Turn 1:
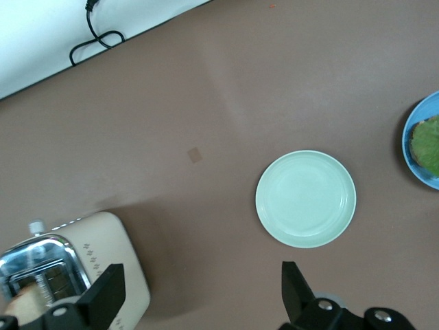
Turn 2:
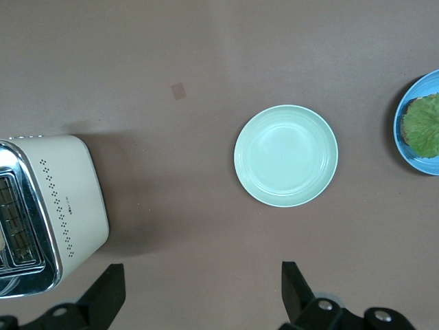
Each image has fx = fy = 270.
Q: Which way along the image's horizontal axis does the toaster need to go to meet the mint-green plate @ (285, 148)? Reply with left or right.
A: right
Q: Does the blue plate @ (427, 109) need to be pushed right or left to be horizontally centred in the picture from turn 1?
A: left
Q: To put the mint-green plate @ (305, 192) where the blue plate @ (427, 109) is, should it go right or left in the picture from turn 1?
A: right
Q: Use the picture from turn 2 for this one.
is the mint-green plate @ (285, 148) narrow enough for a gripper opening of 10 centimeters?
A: no
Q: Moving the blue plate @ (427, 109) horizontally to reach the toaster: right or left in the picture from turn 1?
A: left
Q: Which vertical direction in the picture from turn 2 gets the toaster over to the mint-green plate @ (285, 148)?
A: up
